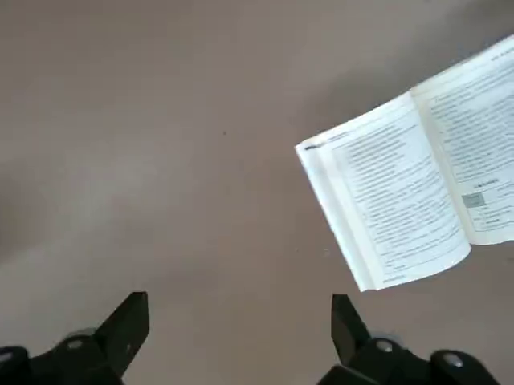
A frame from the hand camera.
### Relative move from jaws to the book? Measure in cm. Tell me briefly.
19.9 cm right, 4.1 cm up and 24.8 cm forward to get there.

